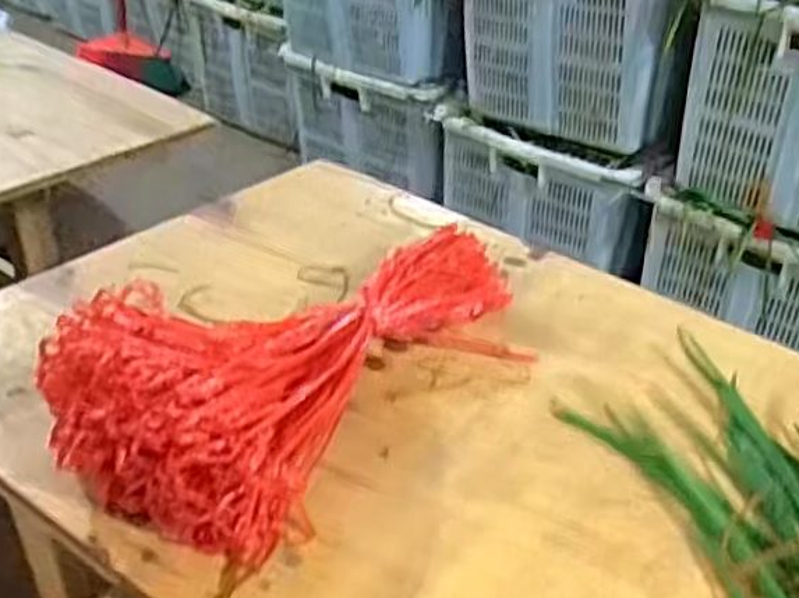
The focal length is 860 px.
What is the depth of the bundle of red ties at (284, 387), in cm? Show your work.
Edges: (51, 448), (530, 358)
True size ≈ 32.7 cm
Size in the image = sqrt((530 - 51)^2 + (448 - 358)^2) = 487 px
Distance = focal length * true size / size in the image = 860 * 32.7 / 487 = 57.7 cm
